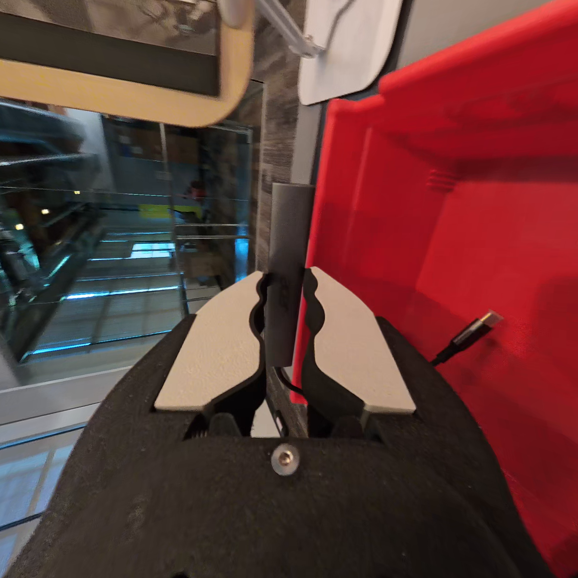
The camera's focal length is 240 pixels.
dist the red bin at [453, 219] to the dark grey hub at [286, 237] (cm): 13
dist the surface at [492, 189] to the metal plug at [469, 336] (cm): 9
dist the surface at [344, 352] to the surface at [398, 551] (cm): 5
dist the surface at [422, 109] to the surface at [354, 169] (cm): 4
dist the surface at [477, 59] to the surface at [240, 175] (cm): 343
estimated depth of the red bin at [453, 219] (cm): 17
